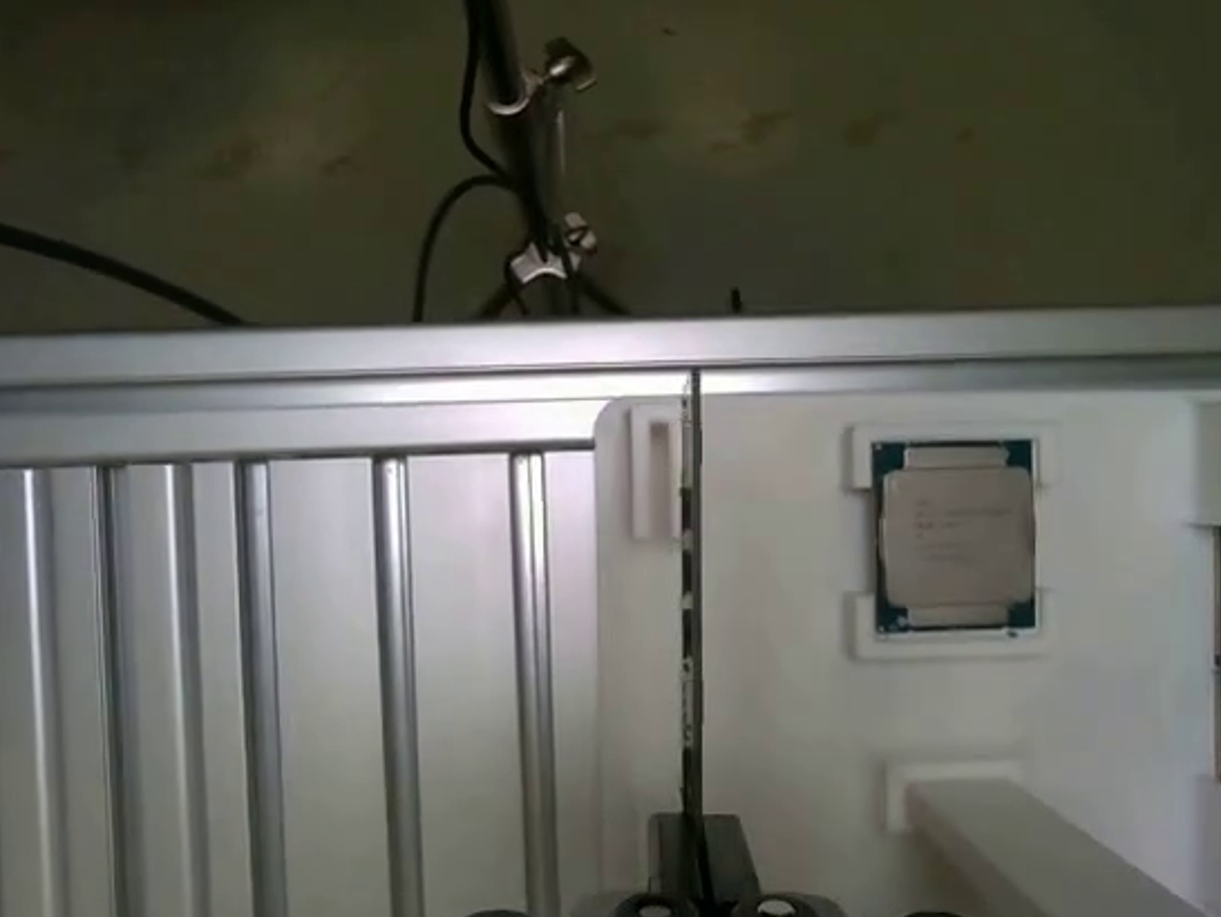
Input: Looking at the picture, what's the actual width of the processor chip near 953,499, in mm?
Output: 43 millimetres.
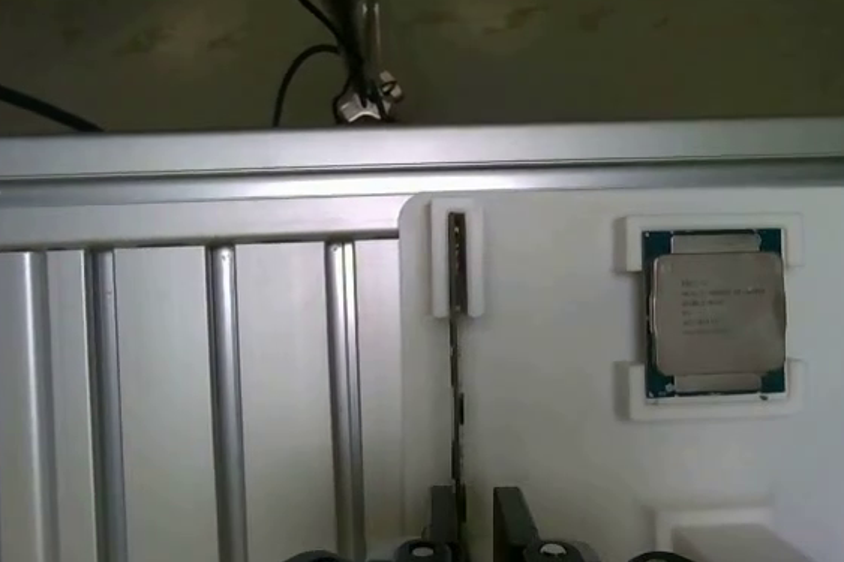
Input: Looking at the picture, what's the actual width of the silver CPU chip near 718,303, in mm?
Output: 42 millimetres.
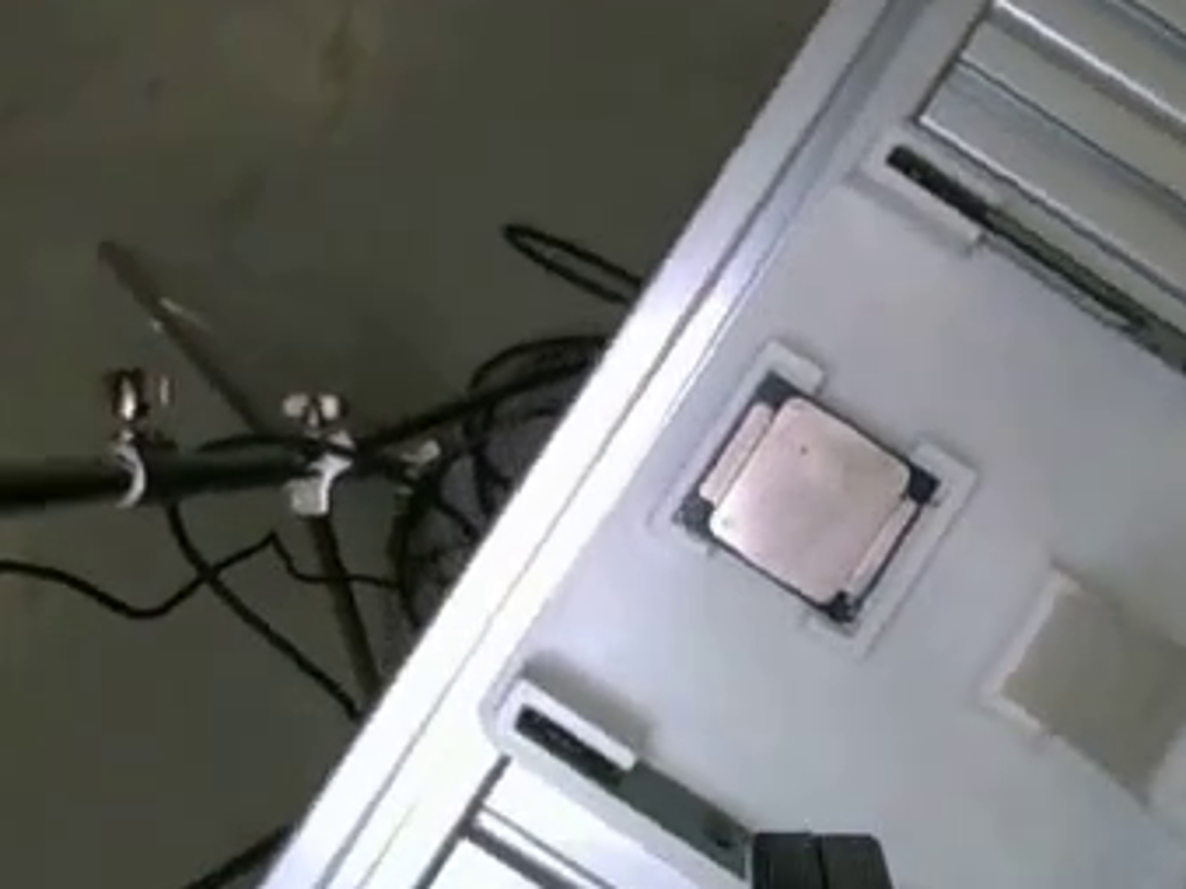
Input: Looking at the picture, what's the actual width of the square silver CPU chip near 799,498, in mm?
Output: 52 millimetres.
